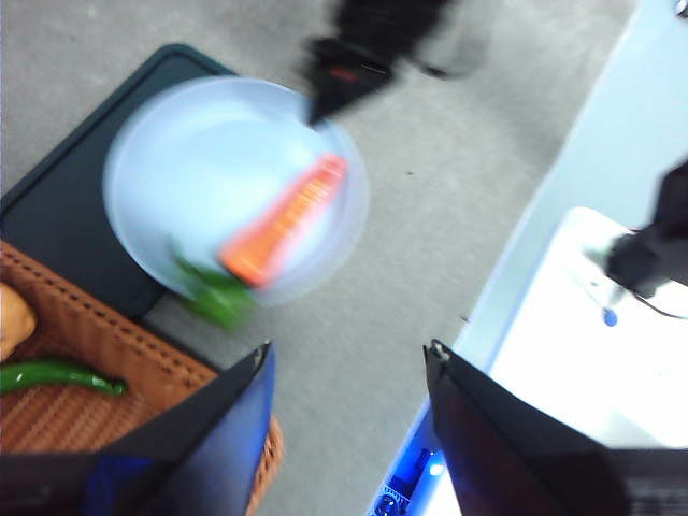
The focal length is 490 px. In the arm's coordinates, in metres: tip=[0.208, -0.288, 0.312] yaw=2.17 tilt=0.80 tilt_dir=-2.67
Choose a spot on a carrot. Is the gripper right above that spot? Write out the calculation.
Carrot: at (284, 219)
Going straight down, the gripper lands at: (307, 451)
Gap right in the image ≈ -0.027 m
Gap up in the image ≈ 0.175 m
Image right, in the arm's axes = (cos(yaw), sin(yaw)) = (cos(2.17), sin(2.17)) = (-0.564, 0.826)
Image up, in the arm's axes = (-sin(yaw), cos(yaw)) = (-0.826, -0.564)
Move = gap right × image right + gap up × image up = -0.027 × (-0.564, 0.826) + 0.175 × (-0.826, -0.564) = (-0.129, -0.121) m
Target = tip + move = (0.208, -0.288) + (-0.129, -0.121) = (0.079, -0.409) m
Distance to move = √((-0.129)² + (-0.121)²) = 0.177 m
Lined up (within 0.02 m)? 0.177 ≥ 0.02, so no
